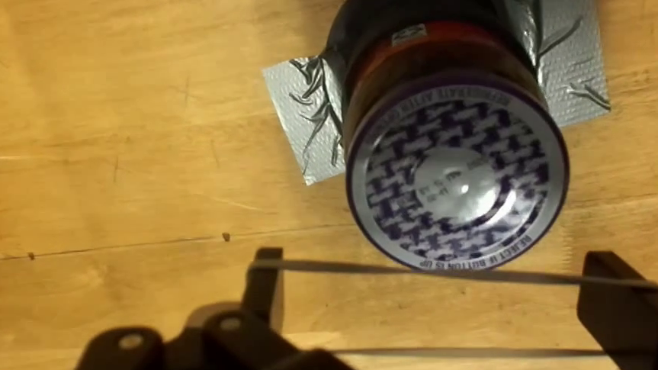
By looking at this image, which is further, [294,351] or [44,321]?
[44,321]

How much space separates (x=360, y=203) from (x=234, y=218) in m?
0.183

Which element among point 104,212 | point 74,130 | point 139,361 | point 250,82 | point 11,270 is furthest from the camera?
point 11,270

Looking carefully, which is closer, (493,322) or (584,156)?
(584,156)

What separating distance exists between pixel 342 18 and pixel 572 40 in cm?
11.4

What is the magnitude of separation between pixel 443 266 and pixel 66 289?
11.71 inches

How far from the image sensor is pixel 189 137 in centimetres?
32.1

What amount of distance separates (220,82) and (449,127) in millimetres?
178

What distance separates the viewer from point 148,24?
0.967 ft

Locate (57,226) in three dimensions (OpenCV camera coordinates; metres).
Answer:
(-0.174, 0.026, 0.358)

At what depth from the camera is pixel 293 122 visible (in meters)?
0.310

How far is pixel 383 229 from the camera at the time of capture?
0.176 metres

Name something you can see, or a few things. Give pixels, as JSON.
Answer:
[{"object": "rubber band", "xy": [524, 277]}]

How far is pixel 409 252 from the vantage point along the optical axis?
18.0 cm

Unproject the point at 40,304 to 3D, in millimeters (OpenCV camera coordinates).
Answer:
(-201, 83, 389)

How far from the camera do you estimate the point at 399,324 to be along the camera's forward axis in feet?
1.211

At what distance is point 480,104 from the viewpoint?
155mm

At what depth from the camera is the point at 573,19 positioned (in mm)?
273
